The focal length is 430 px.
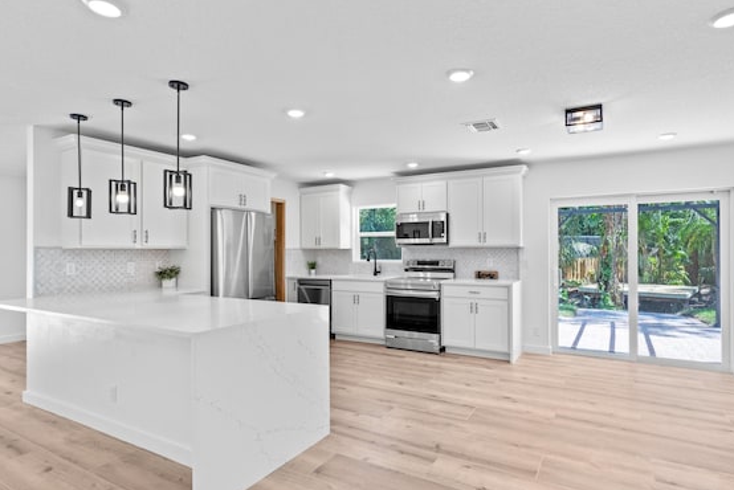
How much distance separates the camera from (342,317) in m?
6.09

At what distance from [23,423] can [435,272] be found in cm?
451

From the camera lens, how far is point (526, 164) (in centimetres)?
532

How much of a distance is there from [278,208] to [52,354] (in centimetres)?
364

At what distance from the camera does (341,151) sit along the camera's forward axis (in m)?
4.79

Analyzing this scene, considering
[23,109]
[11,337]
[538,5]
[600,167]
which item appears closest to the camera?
[538,5]

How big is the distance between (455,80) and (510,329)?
3.10 metres

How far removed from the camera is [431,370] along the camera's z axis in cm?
458

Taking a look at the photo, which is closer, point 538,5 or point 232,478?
point 538,5

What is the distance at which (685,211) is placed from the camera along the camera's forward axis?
15.2 feet

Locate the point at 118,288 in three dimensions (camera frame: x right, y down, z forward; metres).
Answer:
(-2.69, 0.47, 4.76)

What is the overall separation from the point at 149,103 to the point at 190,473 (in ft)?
8.41

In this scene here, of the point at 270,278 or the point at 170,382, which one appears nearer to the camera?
the point at 170,382

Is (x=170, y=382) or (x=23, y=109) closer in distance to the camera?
(x=170, y=382)

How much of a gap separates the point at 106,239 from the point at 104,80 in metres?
1.96

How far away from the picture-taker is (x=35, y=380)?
3.62 m

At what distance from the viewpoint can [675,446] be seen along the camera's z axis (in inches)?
108

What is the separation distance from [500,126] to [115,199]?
3.18 m

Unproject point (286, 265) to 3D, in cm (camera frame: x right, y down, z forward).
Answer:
(-121, 31, 660)

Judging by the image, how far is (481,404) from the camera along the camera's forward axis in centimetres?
354

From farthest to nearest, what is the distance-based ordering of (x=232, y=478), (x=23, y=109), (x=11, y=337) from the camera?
(x=11, y=337)
(x=23, y=109)
(x=232, y=478)

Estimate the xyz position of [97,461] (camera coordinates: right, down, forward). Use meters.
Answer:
(-1.63, 1.31, 2.65)

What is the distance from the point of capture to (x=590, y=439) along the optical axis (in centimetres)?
287
